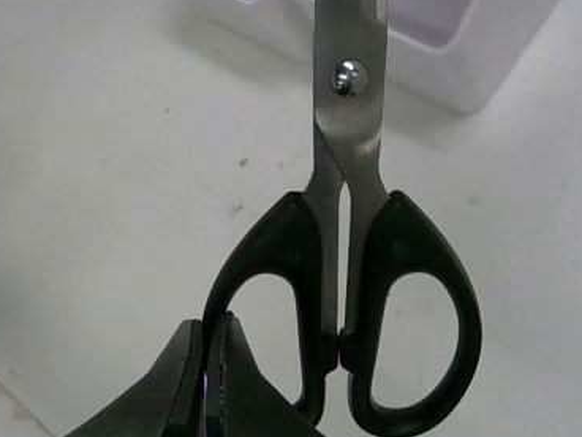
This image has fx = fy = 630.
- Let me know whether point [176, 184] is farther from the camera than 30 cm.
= yes
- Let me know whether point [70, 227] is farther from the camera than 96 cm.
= no
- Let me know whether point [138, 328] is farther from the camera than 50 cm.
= no
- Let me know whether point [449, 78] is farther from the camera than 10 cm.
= yes
